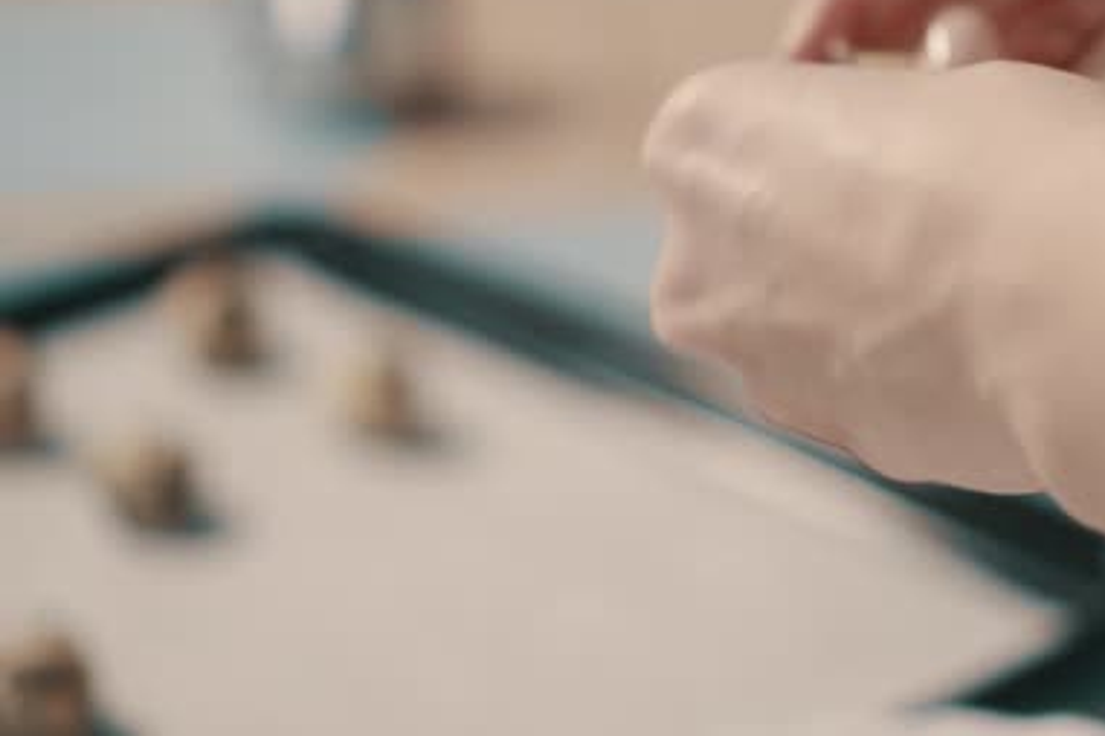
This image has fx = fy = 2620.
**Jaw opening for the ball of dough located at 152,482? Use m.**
Somewhere near 0.033 meters.

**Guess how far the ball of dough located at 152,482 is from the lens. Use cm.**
Approximately 81.0 centimeters.

